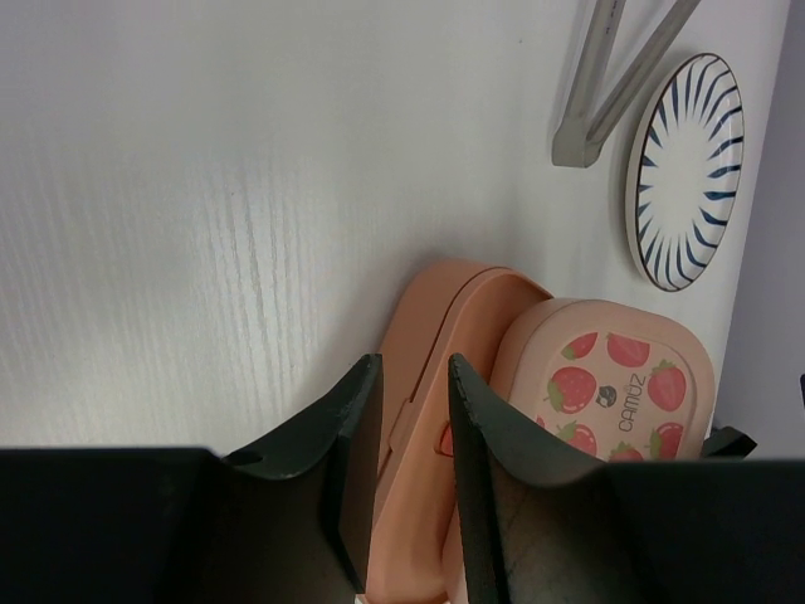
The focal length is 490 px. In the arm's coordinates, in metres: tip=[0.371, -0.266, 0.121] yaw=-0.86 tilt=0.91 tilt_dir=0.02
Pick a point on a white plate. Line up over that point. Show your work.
White plate: pixel (683, 175)
Where the gripper would land: (271, 307)
Error right in the image: about 0.390 m
Error up in the image: about 0.067 m
Image right, in the arm's axes = (cos(yaw), sin(yaw)) = (cos(-0.86), sin(-0.86)) = (0.652, -0.758)
Image up, in the arm's axes = (-sin(yaw), cos(yaw)) = (0.758, 0.652)
Move = error right * image right + error up * image up = 0.390 * (0.652, -0.758) + 0.067 * (0.758, 0.652) = (0.305, -0.252) m
Goal = tip + move = (0.371, -0.266) + (0.305, -0.252) = (0.676, -0.518) m
Length of the move = sqrt(0.305^2 + (-0.252)^2) = 0.396 m
Lined up before the move (within 0.02 m)? 0.396 >= 0.02, so no
